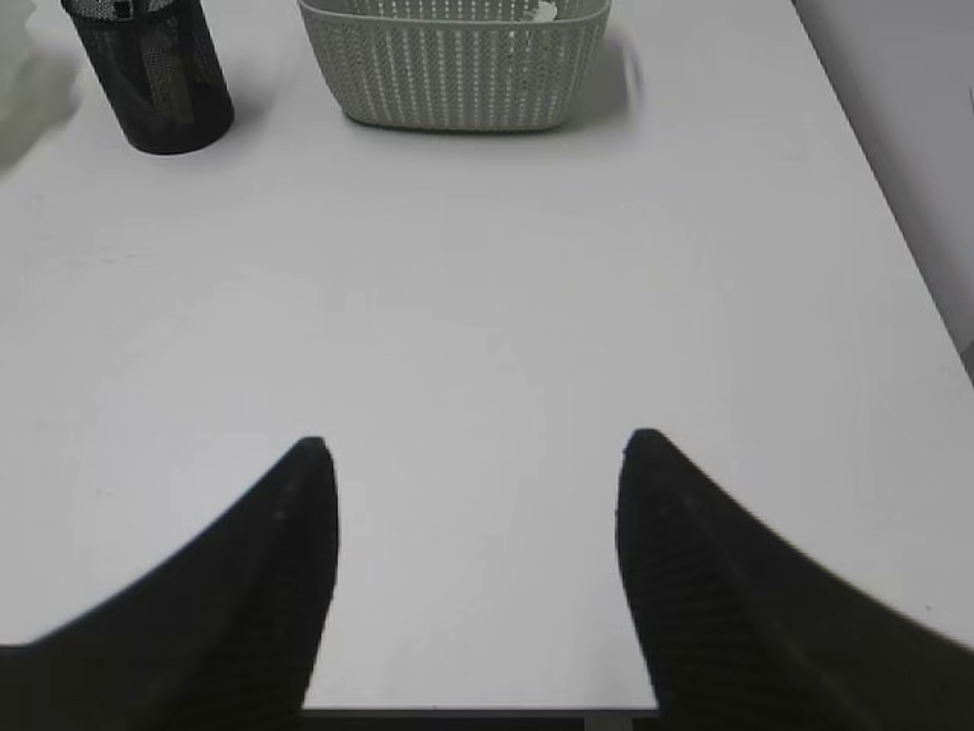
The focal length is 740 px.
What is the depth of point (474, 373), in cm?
39.2
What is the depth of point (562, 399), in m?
0.38
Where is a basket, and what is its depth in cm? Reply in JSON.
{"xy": [417, 64], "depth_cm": 46.5}
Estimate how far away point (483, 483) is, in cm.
35.5
